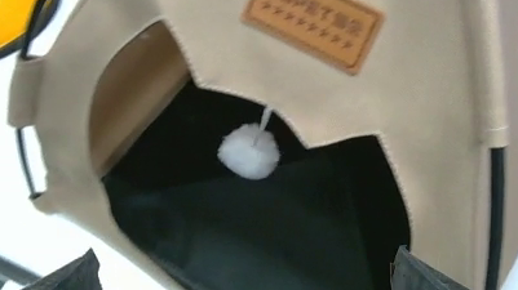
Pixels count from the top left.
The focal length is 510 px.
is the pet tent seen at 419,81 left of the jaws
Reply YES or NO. NO
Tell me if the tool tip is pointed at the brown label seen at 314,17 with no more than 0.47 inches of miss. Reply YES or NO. NO
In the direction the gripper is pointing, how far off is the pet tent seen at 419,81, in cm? 10.3 centimeters.
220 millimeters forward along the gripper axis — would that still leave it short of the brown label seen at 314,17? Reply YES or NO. NO
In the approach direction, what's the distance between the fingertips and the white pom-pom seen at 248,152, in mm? 176 millimeters ahead.
